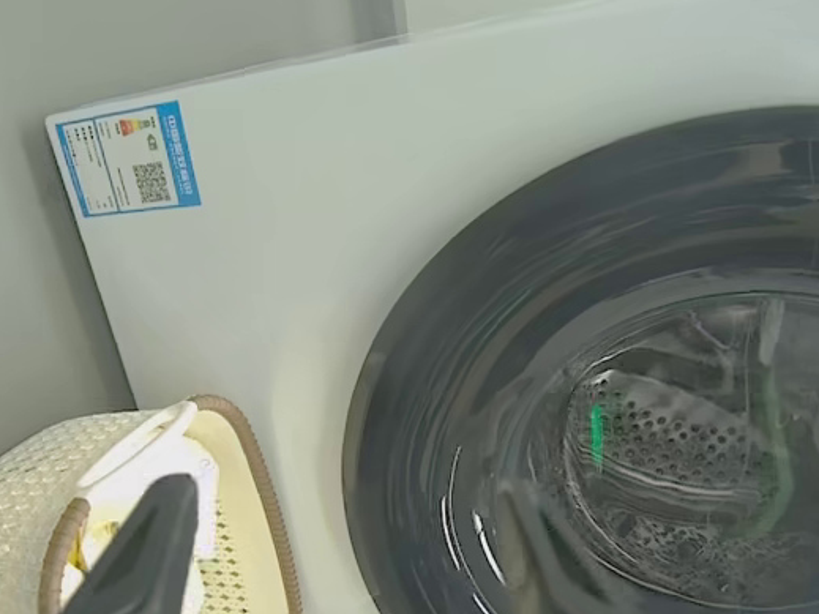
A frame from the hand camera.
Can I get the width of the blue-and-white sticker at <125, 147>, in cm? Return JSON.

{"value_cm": 6.4}

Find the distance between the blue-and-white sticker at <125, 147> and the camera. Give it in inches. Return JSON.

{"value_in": 20.3}

